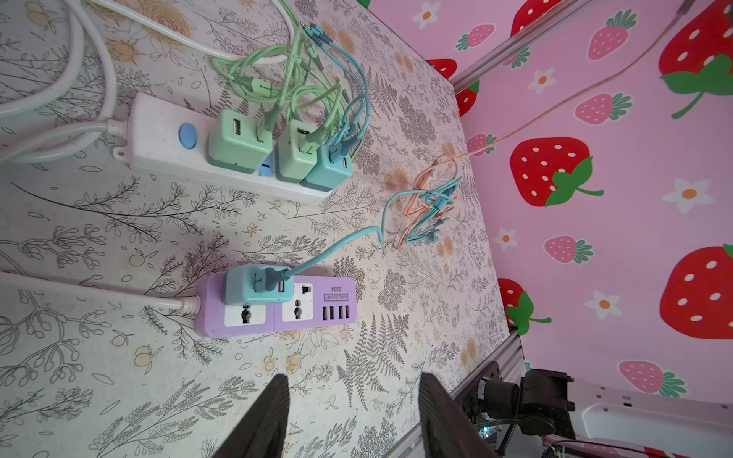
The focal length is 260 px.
the purple power strip at column 273, row 317 forward separation from the jaw tips along the approach axis: 11.0 centimeters
the teal plug at column 329, row 170 forward separation from the jaw tips along the approach axis: 18.9 centimeters
the white power strip at column 159, row 134 forward separation from the jaw tips along the approach axis: 14.7 centimeters
the free socket at column 296, row 310 forward separation from the jaw tips along the approach axis: 13.0 centimeters
